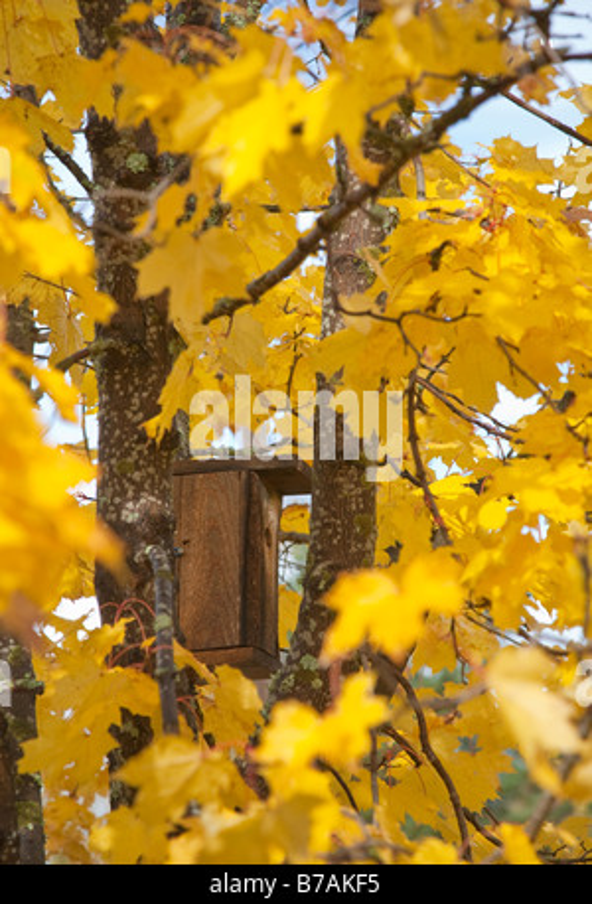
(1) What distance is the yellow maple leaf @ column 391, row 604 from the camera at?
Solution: 4.9 feet
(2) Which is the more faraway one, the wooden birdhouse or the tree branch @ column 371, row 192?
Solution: the wooden birdhouse
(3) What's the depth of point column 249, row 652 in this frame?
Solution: 9.0 feet
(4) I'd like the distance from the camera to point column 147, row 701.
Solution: 6.5 feet
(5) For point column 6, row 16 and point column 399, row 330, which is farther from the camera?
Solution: point column 6, row 16
